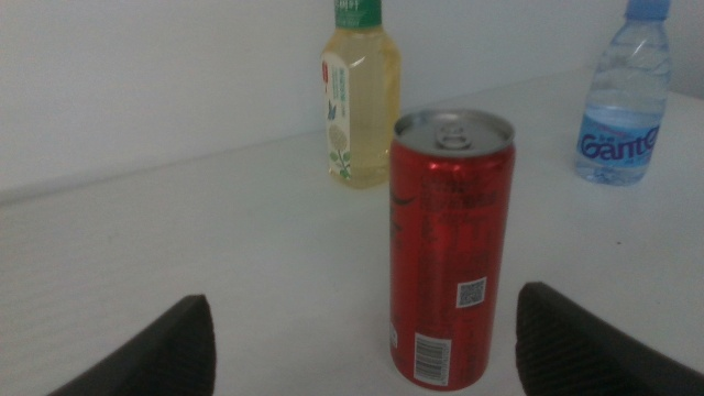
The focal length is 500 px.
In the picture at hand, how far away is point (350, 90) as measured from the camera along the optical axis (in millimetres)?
431

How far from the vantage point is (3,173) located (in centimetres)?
47.7

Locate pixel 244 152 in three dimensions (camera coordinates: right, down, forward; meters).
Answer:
(-0.124, -0.052, 0.575)

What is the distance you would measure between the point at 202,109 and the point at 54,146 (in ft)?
0.480

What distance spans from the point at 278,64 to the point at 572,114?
1.231 feet

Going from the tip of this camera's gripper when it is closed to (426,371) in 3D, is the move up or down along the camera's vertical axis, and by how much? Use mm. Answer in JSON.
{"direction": "down", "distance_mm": 64}

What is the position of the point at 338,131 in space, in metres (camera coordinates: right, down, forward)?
(-0.013, -0.062, 0.461)

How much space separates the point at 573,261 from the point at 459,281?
186 mm

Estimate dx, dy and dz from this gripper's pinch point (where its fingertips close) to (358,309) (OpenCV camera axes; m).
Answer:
(0.000, 0.045, 0.217)

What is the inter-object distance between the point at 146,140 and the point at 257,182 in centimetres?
13.0

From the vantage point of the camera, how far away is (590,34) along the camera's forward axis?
2.520ft

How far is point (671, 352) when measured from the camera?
0.967ft

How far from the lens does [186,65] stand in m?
0.512

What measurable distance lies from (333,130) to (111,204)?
0.224 m

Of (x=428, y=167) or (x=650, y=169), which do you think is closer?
(x=428, y=167)

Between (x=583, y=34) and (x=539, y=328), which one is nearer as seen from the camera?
(x=539, y=328)

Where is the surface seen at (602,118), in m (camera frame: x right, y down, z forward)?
(0.219, -0.070, 0.438)

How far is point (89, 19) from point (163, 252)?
230mm

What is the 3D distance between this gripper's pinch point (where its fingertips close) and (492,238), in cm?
12.0

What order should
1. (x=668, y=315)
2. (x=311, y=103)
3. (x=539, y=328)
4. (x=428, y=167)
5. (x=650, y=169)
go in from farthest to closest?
(x=311, y=103) → (x=650, y=169) → (x=668, y=315) → (x=428, y=167) → (x=539, y=328)

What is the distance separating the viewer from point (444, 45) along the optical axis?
0.651 m

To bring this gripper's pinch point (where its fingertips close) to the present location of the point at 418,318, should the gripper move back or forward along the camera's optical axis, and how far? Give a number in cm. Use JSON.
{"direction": "forward", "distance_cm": 13.1}

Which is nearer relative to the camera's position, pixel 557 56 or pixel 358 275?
pixel 358 275

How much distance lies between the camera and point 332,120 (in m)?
0.462

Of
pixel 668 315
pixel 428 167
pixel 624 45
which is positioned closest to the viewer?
pixel 428 167

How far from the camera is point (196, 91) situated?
529 millimetres

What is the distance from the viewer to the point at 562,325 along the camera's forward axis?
9.6 cm
